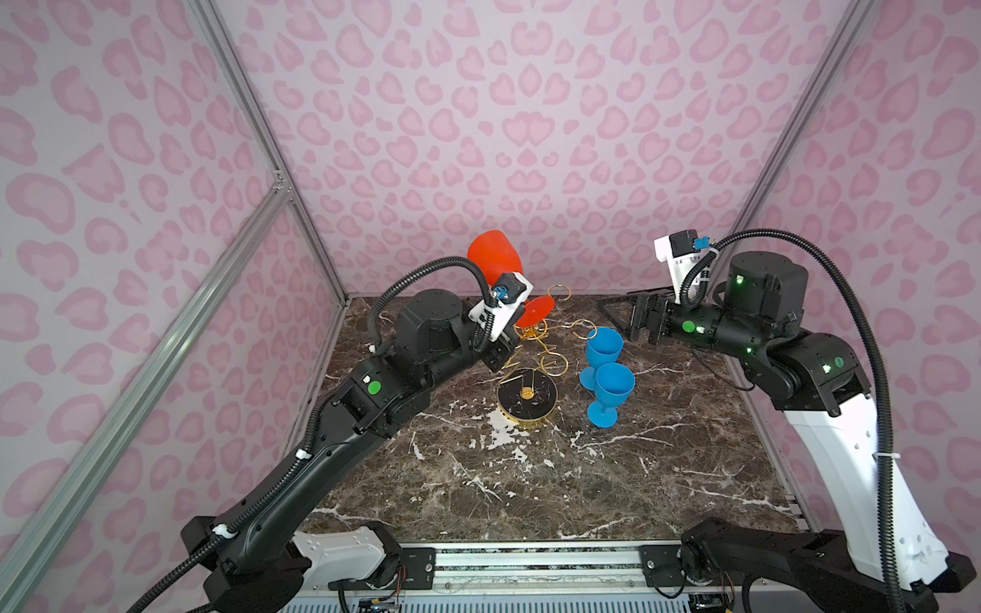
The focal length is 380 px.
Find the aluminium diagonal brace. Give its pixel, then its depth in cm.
(130, 398), 55.2 cm
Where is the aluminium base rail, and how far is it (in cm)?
(490, 571), 75.7 cm
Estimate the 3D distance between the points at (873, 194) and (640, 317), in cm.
61.2
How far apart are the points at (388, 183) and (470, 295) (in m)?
0.41
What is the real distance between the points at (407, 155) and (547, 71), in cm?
36.8
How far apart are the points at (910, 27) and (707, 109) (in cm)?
31.2
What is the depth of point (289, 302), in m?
1.00
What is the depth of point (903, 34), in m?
0.65
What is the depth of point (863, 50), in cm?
72.2
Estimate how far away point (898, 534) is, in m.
0.36
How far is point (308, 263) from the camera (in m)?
1.09
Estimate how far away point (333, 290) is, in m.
1.21
